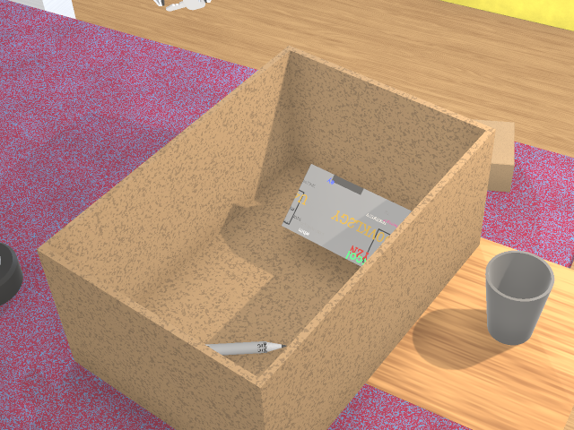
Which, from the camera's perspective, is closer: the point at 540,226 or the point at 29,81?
the point at 540,226

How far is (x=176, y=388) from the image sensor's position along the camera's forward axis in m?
0.864

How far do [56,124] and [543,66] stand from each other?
1818mm

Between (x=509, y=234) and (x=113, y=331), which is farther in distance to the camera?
(x=509, y=234)

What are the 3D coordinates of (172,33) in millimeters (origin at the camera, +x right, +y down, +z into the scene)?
(-350, -555, 2934)

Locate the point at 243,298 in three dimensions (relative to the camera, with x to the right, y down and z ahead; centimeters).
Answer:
(-4.7, 9.1, 103.7)

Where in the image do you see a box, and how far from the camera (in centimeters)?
(342, 216), 101.7 centimeters

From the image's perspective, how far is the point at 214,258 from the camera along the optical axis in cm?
108.1

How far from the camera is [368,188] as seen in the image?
1132 mm

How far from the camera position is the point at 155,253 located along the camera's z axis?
1.020 m

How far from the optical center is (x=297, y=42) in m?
2.871

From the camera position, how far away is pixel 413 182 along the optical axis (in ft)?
3.530

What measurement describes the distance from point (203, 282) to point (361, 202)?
0.648ft

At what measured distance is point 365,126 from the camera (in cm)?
106.9

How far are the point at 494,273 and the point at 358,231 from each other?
0.480ft

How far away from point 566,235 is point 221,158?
1.309 ft

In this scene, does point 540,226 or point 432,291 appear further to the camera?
point 540,226

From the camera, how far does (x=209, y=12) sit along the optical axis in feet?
9.857
